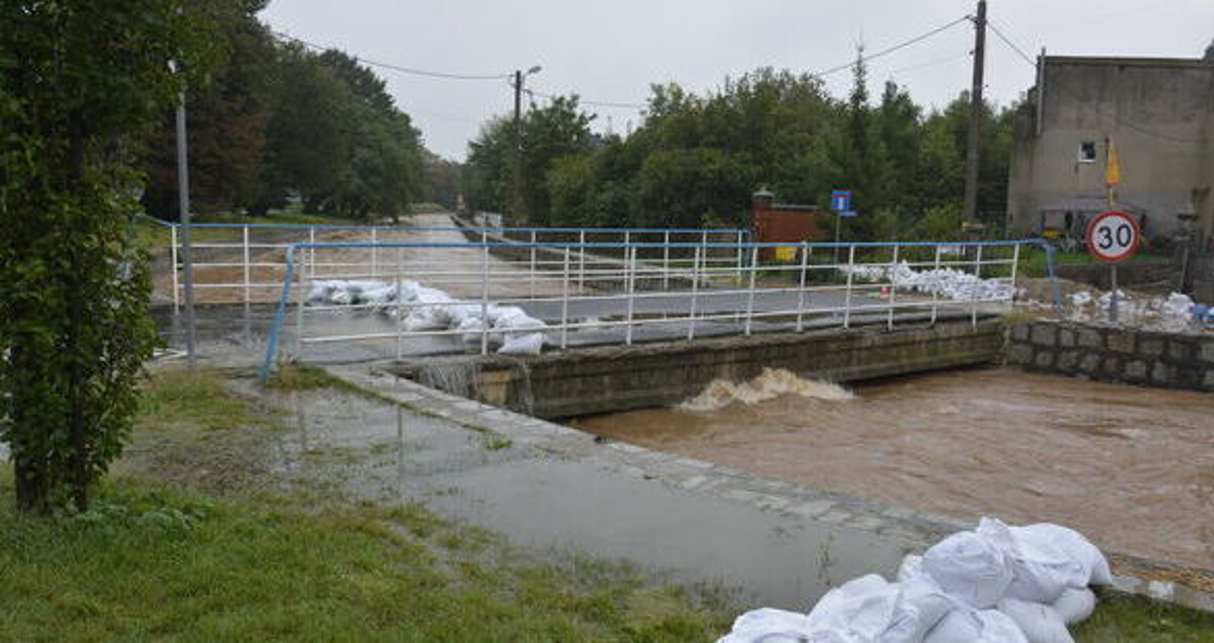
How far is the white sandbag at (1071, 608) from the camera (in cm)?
378.3
